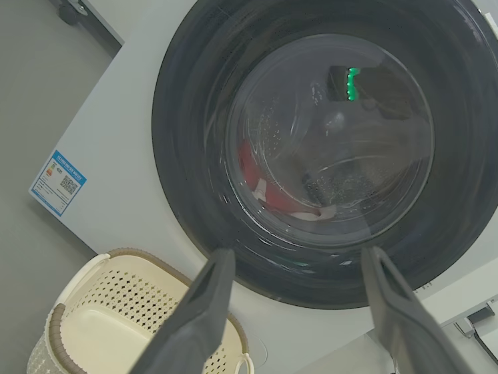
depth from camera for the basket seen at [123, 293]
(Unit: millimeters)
507 mm.
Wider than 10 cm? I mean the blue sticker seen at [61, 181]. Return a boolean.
False
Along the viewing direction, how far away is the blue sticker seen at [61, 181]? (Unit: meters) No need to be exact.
0.48 m.
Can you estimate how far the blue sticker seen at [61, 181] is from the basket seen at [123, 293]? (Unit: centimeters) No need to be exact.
19 cm.
